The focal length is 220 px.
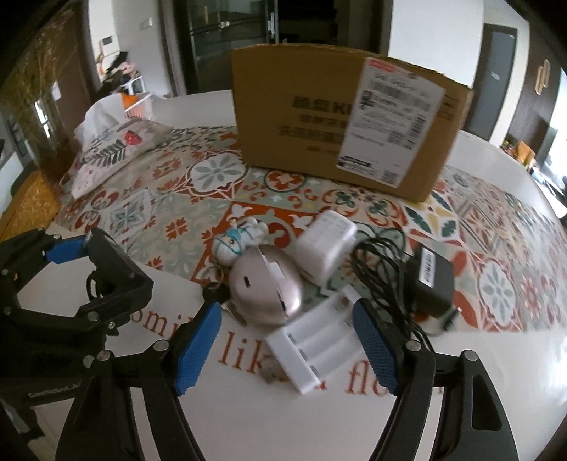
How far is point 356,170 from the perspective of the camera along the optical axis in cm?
22.1

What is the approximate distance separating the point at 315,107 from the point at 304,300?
0.17 m

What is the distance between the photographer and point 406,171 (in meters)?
0.20

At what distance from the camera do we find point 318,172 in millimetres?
241

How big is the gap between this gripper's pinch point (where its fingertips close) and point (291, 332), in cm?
2.9

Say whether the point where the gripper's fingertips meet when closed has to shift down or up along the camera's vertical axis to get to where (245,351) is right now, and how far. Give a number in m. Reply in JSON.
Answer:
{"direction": "down", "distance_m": 0.041}

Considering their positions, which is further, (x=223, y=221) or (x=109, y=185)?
(x=109, y=185)

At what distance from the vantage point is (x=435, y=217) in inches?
8.52

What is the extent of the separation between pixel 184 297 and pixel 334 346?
126 mm

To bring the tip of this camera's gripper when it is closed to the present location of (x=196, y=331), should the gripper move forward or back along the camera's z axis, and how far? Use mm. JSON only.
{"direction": "back", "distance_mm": 49}

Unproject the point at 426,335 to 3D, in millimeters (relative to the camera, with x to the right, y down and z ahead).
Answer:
(108, 71, 133)

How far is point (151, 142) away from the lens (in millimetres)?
317

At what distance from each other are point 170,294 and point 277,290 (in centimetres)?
10.0

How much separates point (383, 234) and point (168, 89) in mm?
1972

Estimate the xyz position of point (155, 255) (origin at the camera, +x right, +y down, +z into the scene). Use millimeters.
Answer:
(-131, 12, 192)

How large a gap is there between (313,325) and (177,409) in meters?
0.12

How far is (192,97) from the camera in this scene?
21.18 inches

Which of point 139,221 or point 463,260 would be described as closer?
point 463,260

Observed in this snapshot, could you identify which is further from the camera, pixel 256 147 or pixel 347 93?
pixel 256 147

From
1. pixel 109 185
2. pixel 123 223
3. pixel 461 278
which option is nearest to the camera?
pixel 461 278

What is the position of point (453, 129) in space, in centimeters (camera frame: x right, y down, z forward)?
(15.6, -10.7, 13.9)

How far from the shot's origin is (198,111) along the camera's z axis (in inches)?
17.10

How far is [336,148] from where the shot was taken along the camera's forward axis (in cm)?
20.8

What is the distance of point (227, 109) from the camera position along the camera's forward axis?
16.67 inches

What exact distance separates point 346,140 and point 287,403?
23.3 cm

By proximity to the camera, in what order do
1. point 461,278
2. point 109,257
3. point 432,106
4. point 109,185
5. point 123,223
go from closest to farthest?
point 109,257 → point 432,106 → point 461,278 → point 123,223 → point 109,185

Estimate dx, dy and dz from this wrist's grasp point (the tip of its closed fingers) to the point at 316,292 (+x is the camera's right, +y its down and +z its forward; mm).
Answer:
(23, 1, 41)
